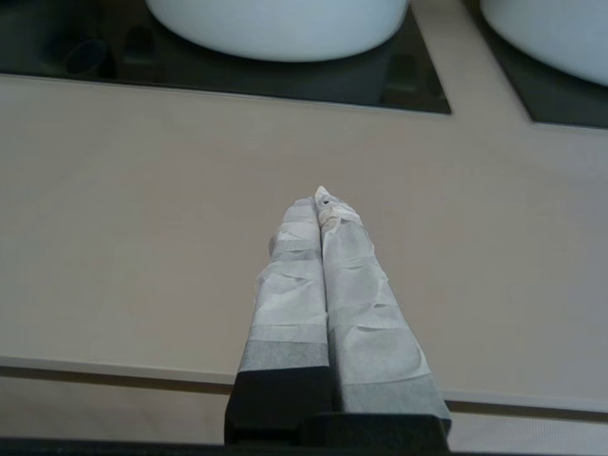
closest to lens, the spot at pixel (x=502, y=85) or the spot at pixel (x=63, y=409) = the spot at pixel (x=63, y=409)
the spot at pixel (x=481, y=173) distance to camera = 34.9 cm
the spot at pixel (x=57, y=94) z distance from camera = 36.4 cm
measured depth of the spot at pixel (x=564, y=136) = 39.3 cm
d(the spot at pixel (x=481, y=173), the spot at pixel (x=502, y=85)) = 15.6 cm
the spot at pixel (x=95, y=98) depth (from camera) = 36.7 cm
